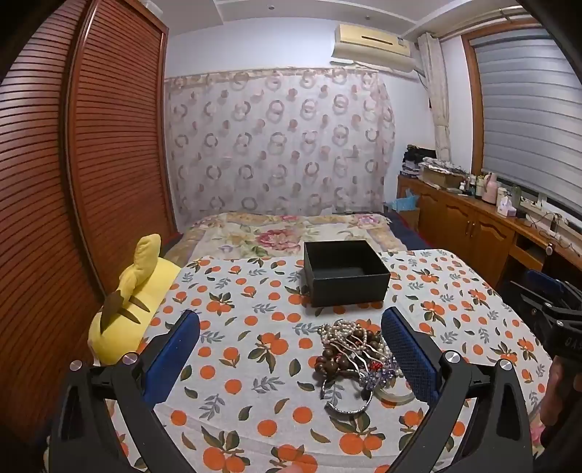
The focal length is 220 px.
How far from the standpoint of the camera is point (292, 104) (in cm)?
182.9

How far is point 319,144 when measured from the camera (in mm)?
2017

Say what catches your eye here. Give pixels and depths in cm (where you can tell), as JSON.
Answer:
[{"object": "floral bedspread", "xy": [284, 233], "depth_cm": 134.4}, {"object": "open black box", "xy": [346, 273]}, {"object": "louvred wooden wardrobe", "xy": [109, 146]}, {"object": "silver bangle", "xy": [349, 406]}, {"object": "orange-print tablecloth", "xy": [247, 328], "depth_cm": 31.3}, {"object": "air conditioner", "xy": [375, 40]}]

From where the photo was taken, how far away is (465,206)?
49.71 inches

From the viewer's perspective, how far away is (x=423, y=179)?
70.27 inches

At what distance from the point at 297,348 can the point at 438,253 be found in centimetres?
45.8

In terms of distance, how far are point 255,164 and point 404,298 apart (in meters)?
2.00

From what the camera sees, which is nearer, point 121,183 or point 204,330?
point 204,330

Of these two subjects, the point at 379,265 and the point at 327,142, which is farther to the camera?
the point at 327,142

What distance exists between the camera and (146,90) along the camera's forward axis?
30.16 inches

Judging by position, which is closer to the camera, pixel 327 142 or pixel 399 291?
pixel 399 291

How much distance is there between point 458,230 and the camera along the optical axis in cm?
135.9

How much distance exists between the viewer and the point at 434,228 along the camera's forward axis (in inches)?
65.43

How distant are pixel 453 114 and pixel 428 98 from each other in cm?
47.1

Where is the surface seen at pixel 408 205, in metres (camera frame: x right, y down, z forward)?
(1.101, -0.390, 1.867)

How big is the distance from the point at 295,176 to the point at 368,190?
2.551 feet

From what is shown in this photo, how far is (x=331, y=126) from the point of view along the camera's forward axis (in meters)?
1.94

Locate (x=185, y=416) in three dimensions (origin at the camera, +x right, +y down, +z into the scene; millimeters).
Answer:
(-119, 191, 177)
